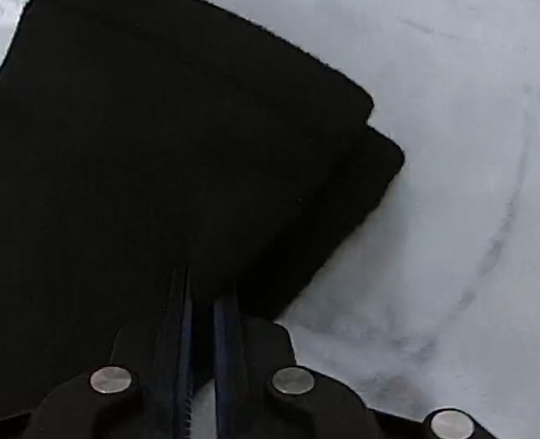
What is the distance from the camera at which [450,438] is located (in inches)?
2.77

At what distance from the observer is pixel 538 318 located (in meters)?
0.104

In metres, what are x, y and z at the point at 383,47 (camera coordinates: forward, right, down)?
(0.134, 0.032, -0.047)

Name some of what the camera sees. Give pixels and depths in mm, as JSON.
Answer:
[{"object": "pants", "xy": [142, 123], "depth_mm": 143}]

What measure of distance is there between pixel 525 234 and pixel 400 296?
3.3cm

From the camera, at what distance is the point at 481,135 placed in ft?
0.390

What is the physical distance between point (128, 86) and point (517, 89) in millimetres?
111

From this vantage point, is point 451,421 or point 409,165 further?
point 409,165

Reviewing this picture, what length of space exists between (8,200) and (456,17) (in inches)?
6.06

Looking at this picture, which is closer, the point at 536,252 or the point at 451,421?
the point at 451,421

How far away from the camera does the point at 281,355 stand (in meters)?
0.093

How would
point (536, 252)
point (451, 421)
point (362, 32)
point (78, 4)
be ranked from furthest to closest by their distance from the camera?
point (78, 4), point (362, 32), point (536, 252), point (451, 421)

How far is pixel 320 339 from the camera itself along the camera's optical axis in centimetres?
12.2

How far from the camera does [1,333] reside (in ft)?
0.491

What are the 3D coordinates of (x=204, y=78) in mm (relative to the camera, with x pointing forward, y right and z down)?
(139, -18, -39)

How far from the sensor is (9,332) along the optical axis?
5.84 inches

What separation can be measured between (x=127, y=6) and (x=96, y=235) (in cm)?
7.5

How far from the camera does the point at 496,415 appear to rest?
0.102m
